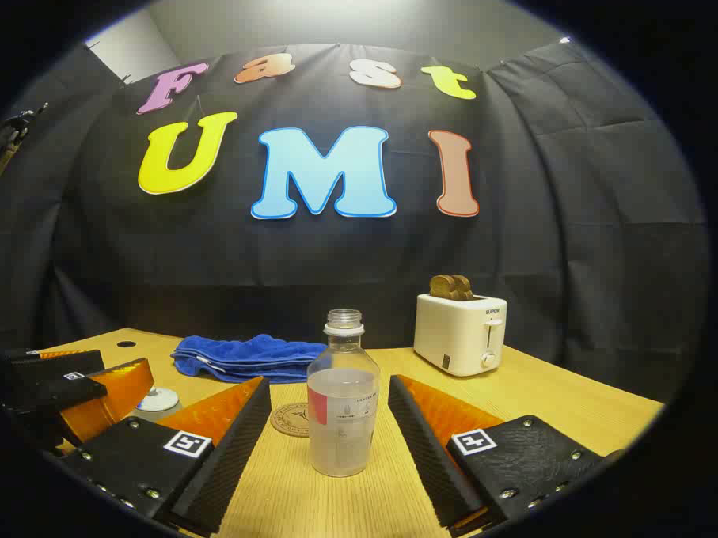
Depth to the bottle at (343, 400), please. Give it in inches. -> 6.2 inches
How far does the camera sit from the spot at pixel (267, 344)? Give it in inches. -> 17.9 inches
how far away is the spot at pixel (175, 252) from the camera in this shot
Give it in inches. -> 22.4 inches
Is the separation between the spot at pixel (387, 236) and the camera under 30 inches? Answer yes or no. -> yes
What depth does the camera see the spot at pixel (183, 142) at? Give it in inches. -> 22.4 inches
what's the real distance the spot at pixel (183, 142) to the bottle at (343, 400)
Give it in inches. -> 34.6 inches
